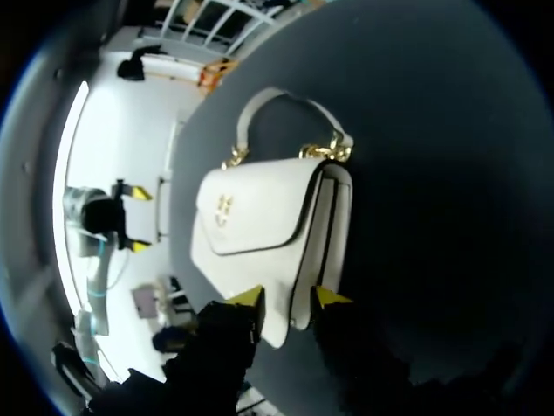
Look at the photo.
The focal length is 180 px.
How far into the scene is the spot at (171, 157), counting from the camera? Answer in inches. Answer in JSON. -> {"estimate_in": 87.3}
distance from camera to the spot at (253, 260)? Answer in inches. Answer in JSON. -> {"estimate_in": 5.1}
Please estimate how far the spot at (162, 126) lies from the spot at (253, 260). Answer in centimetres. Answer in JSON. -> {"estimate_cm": 282.0}
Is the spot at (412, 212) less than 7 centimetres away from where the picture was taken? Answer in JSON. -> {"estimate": false}
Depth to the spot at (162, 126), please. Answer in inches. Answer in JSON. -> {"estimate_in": 82.5}
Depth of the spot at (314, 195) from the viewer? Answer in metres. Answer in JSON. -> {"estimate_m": 0.103}
